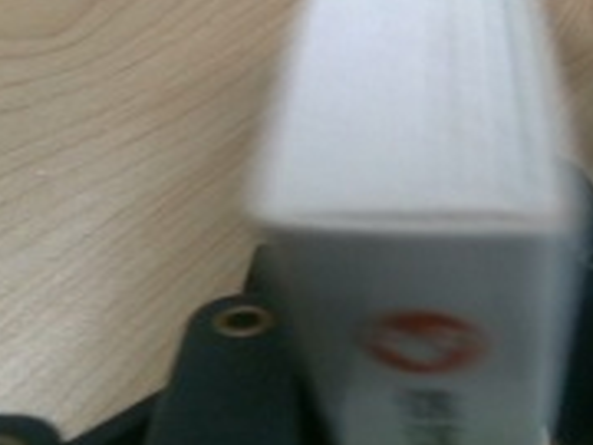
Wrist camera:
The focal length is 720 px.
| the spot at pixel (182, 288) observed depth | 157 millimetres |
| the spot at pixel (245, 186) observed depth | 180 millimetres |
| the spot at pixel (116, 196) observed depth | 162 millimetres |
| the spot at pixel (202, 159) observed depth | 179 millimetres |
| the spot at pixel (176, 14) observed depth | 203 millimetres |
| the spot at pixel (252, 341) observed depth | 73 millimetres |
